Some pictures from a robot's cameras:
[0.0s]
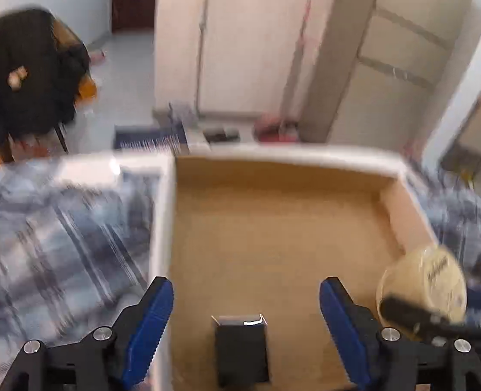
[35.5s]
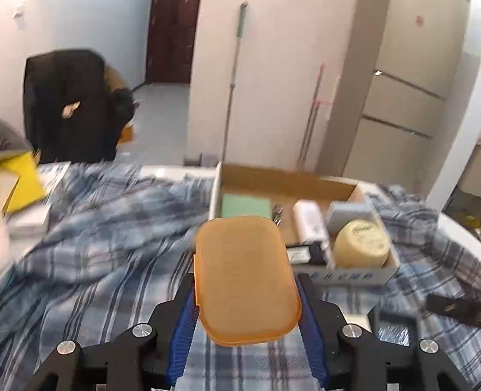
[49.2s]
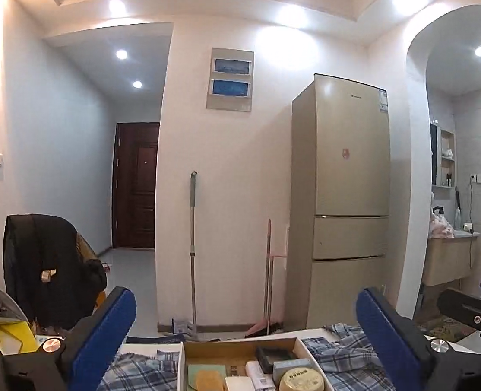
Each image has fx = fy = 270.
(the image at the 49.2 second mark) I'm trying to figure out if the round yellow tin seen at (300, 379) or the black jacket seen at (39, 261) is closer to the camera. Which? the round yellow tin
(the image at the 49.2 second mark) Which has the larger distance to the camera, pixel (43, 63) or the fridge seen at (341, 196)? pixel (43, 63)
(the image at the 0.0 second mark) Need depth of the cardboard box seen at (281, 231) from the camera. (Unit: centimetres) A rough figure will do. 23 centimetres
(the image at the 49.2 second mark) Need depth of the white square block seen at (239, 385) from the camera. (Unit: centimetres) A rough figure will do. 35 centimetres
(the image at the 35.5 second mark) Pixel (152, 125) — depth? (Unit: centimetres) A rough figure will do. 253 centimetres
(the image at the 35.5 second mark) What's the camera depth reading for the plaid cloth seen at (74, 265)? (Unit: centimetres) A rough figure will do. 24 centimetres
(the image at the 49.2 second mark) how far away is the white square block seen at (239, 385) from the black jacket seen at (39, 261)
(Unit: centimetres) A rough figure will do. 136 centimetres
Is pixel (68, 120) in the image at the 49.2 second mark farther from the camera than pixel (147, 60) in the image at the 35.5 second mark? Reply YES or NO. NO
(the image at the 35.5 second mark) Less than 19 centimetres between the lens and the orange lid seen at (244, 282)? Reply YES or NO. YES
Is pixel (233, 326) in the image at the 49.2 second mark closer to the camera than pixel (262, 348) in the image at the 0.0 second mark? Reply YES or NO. NO
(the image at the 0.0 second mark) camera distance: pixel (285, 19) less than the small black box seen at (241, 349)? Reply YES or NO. NO
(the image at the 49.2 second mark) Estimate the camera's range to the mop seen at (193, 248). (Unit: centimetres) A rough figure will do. 176 centimetres
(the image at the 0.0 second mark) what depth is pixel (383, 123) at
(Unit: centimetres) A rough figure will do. 121 centimetres
